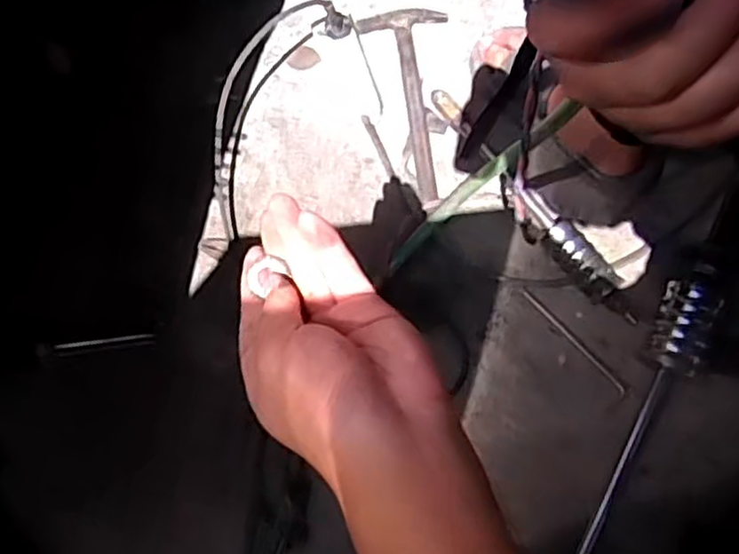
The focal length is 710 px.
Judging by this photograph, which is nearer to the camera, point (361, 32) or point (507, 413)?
point (507, 413)

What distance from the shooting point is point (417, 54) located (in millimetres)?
982

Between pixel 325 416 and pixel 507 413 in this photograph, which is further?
pixel 507 413

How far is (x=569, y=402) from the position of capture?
840mm

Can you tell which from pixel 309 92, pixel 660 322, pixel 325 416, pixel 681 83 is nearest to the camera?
pixel 681 83

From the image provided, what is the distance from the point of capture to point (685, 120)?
271mm

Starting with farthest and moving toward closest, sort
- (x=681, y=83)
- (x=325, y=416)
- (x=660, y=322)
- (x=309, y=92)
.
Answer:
(x=309, y=92) > (x=660, y=322) > (x=325, y=416) > (x=681, y=83)

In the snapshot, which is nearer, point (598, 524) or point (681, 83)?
point (681, 83)

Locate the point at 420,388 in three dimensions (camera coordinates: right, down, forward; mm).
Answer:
(22, 49, 310)

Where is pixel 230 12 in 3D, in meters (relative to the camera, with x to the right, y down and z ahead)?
(-0.198, -0.377, 1.010)

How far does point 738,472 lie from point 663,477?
0.260 ft

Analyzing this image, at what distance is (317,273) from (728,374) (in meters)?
0.644

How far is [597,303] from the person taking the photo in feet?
2.730

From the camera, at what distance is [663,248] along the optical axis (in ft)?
2.740

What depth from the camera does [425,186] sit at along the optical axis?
906 millimetres

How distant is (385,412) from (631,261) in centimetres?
65.9

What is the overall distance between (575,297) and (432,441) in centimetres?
61.3

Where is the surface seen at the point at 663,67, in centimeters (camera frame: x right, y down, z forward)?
(10.5, -7.5, 25.3)

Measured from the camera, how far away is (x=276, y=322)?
32.9cm

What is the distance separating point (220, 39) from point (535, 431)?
69.4cm

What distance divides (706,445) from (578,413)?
0.146 m

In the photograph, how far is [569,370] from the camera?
846mm

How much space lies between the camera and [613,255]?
87.5 cm
